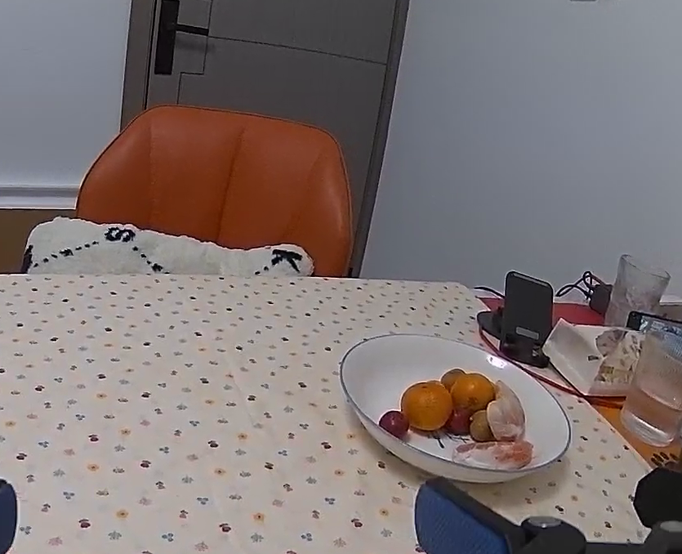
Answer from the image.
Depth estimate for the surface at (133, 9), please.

Around 161 centimeters.

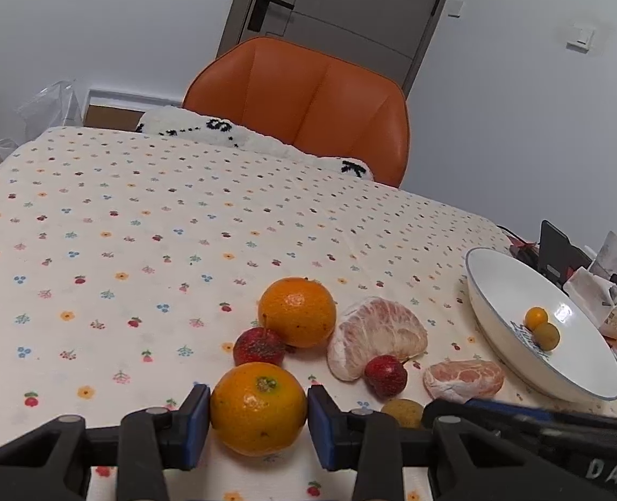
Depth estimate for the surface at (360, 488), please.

Around 6 centimeters.

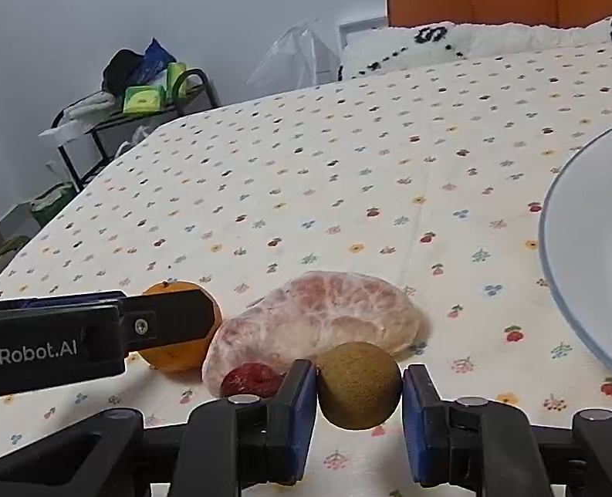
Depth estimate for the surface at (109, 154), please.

Around 213 centimeters.

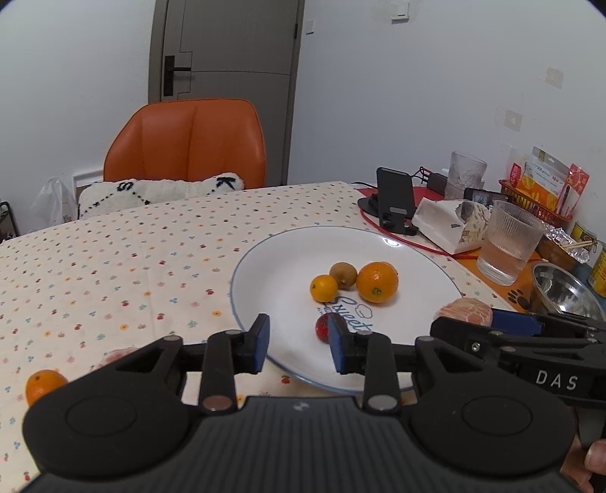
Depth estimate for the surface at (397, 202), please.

Around 42 centimeters.

